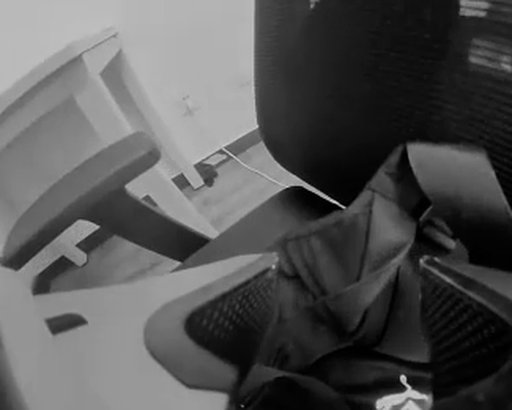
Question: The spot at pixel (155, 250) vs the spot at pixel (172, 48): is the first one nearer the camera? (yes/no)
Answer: yes

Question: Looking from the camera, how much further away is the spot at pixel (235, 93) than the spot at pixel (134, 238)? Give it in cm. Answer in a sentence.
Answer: The depth gap between the spot at pixel (134, 238) and the farther spot at pixel (235, 93) is 64.2cm.

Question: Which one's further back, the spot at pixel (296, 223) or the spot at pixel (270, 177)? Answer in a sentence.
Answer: Out of the spot at pixel (296, 223) and the spot at pixel (270, 177), the one further from the camera is the spot at pixel (270, 177).

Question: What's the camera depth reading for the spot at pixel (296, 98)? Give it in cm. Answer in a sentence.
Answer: The spot at pixel (296, 98) sits 21.7cm from the camera.

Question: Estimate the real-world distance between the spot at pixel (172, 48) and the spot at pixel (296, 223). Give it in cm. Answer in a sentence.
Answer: The distance of the spot at pixel (172, 48) from the spot at pixel (296, 223) is about 82.2cm.

